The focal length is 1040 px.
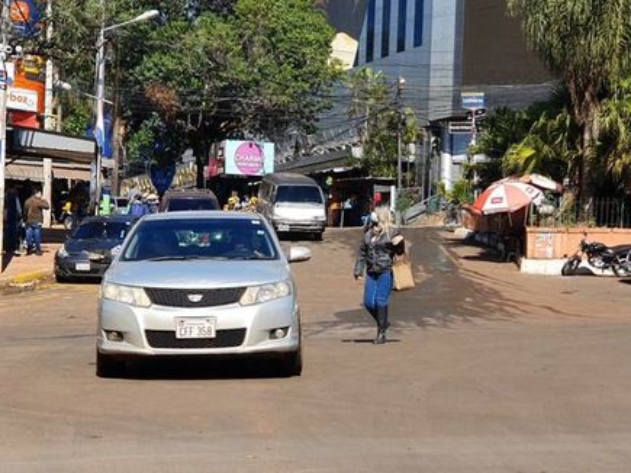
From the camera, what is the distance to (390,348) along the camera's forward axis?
1317 cm

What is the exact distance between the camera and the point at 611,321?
18184mm

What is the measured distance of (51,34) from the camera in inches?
1108

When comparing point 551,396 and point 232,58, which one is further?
point 232,58

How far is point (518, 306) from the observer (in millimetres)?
20310

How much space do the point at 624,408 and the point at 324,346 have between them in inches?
199

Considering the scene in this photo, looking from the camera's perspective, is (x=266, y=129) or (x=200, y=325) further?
(x=266, y=129)

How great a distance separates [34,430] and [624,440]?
4.48 metres

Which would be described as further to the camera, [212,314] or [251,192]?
[251,192]

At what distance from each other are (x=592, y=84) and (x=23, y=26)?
16492 millimetres

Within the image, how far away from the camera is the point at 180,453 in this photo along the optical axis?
284 inches

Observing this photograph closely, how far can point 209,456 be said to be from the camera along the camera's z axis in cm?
713

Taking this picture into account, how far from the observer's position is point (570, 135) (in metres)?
30.4

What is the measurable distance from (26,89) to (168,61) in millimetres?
17367

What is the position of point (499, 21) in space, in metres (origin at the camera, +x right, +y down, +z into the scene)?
(10.83, -12.66, 60.77)

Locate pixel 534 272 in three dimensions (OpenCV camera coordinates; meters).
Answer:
(5.94, 0.96, 28.03)

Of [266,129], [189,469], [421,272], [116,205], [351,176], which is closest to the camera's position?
[189,469]

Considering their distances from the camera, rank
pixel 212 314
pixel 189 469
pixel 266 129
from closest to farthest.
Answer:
pixel 189 469 < pixel 212 314 < pixel 266 129

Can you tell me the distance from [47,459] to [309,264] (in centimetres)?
2112

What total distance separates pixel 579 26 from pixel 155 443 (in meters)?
23.5

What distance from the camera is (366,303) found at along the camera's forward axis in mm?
13386

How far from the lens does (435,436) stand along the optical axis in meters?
7.87

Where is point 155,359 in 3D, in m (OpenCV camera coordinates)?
(-1.65, 1.27, 10.80)
